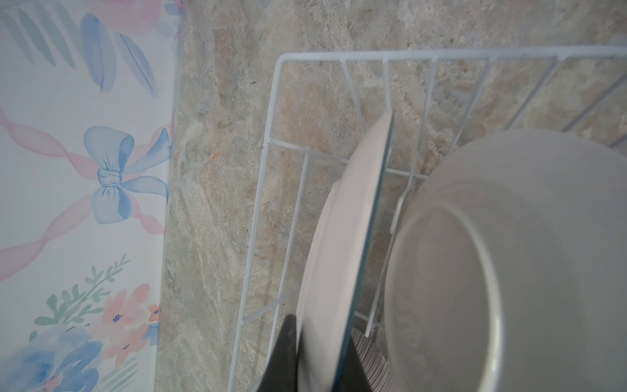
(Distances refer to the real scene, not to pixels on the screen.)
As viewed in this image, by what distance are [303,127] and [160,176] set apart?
308mm

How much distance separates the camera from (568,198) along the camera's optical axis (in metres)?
0.079

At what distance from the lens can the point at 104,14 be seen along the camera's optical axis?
30.7cm

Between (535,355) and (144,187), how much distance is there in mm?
495

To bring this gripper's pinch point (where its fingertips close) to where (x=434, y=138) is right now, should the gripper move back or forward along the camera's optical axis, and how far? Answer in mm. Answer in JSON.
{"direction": "forward", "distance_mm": 122}

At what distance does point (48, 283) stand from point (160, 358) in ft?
0.787

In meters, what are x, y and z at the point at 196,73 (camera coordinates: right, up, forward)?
(-0.181, 0.192, 0.354)

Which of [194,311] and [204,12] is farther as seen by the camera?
[194,311]

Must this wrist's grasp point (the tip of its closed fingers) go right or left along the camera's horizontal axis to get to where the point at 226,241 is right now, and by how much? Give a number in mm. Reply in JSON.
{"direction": "left", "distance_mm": 128}

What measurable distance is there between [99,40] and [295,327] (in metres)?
0.445

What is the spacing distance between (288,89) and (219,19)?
0.545 feet

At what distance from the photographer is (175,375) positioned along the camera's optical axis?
426 mm

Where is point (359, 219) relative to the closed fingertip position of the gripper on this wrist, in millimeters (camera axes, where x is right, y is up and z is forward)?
(16, 46, -29)

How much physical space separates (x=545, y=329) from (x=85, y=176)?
0.484m

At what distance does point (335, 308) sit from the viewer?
6.6 centimetres

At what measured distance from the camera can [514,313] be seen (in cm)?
8.1

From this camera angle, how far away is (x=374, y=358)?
8.62 inches

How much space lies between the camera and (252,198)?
319 millimetres

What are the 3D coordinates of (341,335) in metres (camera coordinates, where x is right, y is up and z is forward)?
(0.010, -0.037, 0.065)

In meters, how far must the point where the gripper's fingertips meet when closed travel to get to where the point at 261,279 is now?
0.242

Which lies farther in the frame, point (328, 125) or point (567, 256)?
point (328, 125)

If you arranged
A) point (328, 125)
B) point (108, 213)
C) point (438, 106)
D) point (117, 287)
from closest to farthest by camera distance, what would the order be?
point (438, 106), point (328, 125), point (108, 213), point (117, 287)

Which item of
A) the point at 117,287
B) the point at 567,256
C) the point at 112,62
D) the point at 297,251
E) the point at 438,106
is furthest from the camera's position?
the point at 117,287

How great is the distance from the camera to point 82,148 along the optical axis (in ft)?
1.031

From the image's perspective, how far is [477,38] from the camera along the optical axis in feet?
0.650

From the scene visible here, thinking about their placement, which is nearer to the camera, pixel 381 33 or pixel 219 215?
pixel 381 33

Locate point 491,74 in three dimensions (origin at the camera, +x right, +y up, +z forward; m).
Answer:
(0.163, 0.105, 0.195)
